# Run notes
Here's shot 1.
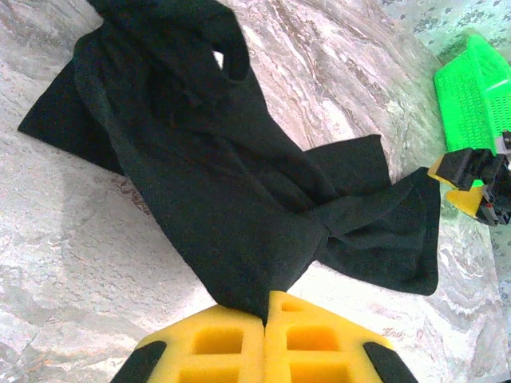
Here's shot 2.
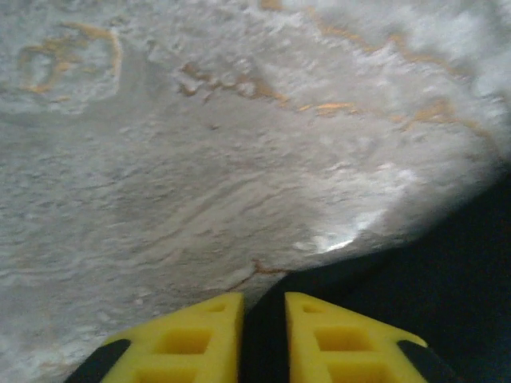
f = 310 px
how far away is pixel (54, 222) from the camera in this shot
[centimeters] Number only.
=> 7.7
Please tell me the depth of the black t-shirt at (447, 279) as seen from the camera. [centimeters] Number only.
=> 8.5
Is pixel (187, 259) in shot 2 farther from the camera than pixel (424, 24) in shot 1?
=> No
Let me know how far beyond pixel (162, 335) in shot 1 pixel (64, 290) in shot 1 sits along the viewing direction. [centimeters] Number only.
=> 16.6
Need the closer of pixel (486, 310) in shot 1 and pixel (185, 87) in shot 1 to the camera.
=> pixel (185, 87) in shot 1
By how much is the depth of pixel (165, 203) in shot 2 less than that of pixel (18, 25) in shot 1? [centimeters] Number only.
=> 17.3
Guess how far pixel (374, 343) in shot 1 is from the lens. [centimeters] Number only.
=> 6.2
